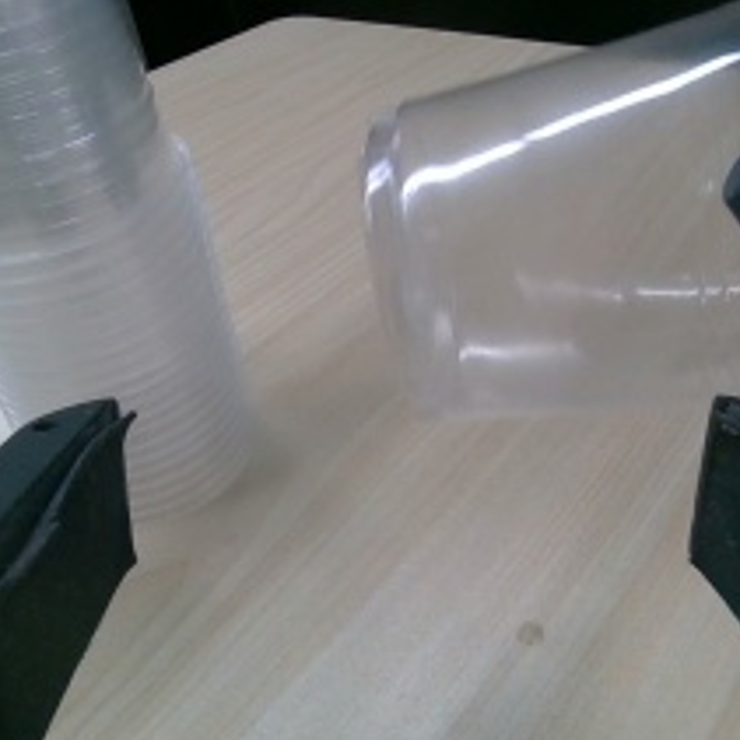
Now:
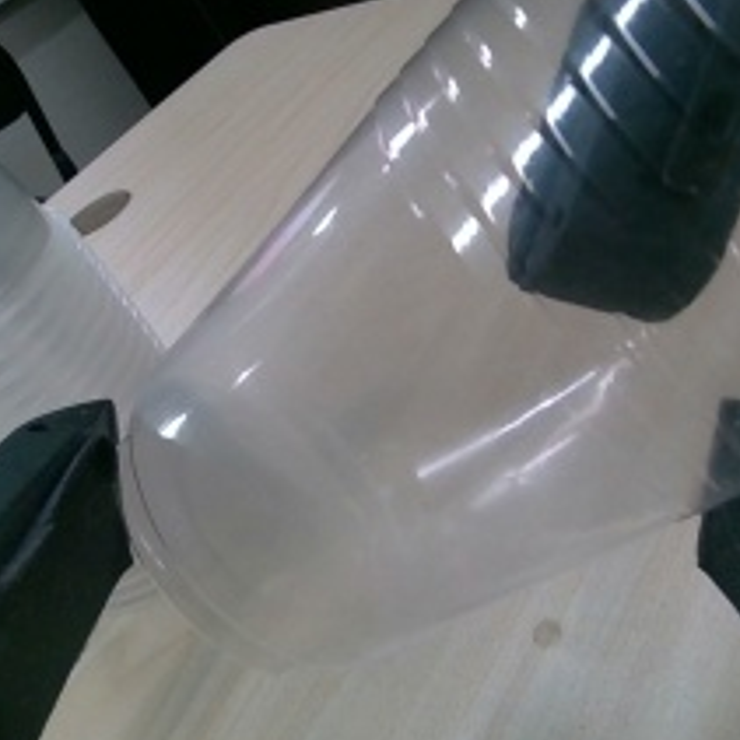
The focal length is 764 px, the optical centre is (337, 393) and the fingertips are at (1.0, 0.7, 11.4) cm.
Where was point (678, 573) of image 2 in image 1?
[661, 590]
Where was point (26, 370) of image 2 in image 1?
[113, 281]
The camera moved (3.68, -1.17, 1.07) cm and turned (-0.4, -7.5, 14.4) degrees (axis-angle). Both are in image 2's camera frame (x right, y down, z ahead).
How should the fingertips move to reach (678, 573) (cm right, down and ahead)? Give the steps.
In image 1: (661, 590)
Lens distortion: small
Corrected for the turn = (661, 590) rotated by (0.4, 7.5, -14.4) degrees = (827, 492)
Disparity in x = 827 − 678 = 149 px
Pixels from centre = 827 − 337 = 490 px
Depth = (focal length × move right − pixels from centre × move ahead) / disparity = (764 × 3.68 − 490 × 1.07) / 149 = (2811.52 − 524.3) / 149 = 2287.22 / 149 = 15.4 cm
Right of the camera = (x − centre x) × depth / focal length = (678 − 337) × 15.4 / 764 = 6.9 cm
Down from the camera = (y − centre y) × depth / focal length = (573 − 393) × 15.4 / 764 = 3.6 cm
From the fingertips = (right, down, depth) − fingertips = (6.9, 3.6, 15.4) − (1.0, 0.7, 11.4) = (5.9, 2.9, 4.0) cm
Between the fingers? no
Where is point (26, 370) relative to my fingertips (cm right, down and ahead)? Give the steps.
In image 1: (113, 281)
Lens distortion: small
Corrected for the turn = (113, 281) rotated by (0.4, 7.5, -14.4) degrees = (196, 324)
Disparity in x = 196 − 26 = 170 px
Pixels from centre = 196 − 337 = -141 px
Depth = (focal length × move right − pixels from centre × move ahead) / disparity = (764 × 3.68 − (-141) × 1.07) / 170 = (2811.52 − (-150.87)) / 170 = 2962.39 / 170 = 17.4 cm
Right of the camera = (x − centre x) × depth / focal length = (26 − 337) × 17.4 / 764 = -7.1 cm
Down from the camera = (y − centre y) × depth / focal length = (370 − 393) × 17.4 / 764 = -0.5 cm
From the fingertips = (right, down, depth) − fingertips = (-7.1, -0.5, 17.4) − (1.0, 0.7, 11.4) = (-8.1, -1.2, 6.0) cm
Between the fingers? no
